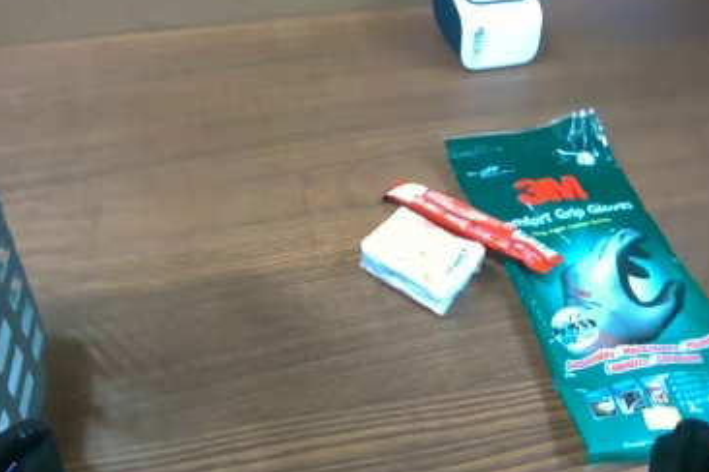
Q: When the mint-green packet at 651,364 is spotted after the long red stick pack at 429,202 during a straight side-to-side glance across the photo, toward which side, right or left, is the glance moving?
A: right
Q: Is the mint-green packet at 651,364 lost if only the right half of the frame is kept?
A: no
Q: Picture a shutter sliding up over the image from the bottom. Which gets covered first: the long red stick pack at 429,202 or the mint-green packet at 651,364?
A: the mint-green packet
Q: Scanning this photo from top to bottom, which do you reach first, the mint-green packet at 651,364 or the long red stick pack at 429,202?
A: the long red stick pack
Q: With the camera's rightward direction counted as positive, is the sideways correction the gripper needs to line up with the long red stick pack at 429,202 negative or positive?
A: positive
